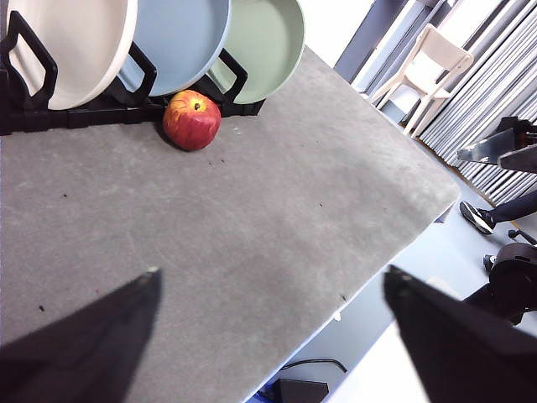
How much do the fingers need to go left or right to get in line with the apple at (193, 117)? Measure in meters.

I'd say 0.101 m to the left.

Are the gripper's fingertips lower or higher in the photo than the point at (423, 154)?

In the photo, the gripper's fingertips appear lower than the point at (423, 154).

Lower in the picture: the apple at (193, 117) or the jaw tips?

The jaw tips are lower in the picture.

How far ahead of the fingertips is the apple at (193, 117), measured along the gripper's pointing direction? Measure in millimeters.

366 mm in the pointing direction.

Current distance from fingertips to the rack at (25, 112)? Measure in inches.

Approximately 15.3 in.

